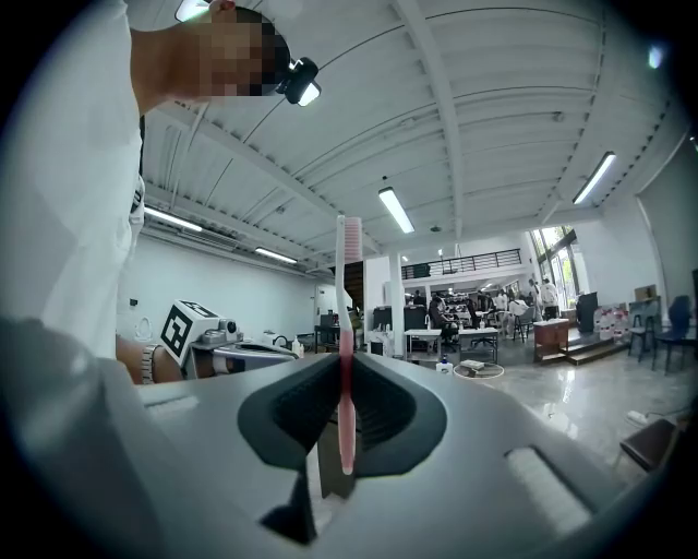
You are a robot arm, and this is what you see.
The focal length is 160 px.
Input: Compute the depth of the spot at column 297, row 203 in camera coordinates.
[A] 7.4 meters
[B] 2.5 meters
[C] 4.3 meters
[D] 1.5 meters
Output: B
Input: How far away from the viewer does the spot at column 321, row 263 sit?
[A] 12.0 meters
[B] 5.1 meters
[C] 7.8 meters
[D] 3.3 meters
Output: B
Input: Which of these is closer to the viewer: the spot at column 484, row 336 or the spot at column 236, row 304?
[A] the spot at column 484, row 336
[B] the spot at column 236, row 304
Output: A
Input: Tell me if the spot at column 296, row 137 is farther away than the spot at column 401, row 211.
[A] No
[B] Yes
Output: A
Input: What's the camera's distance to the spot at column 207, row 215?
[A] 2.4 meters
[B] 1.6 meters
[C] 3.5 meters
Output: A
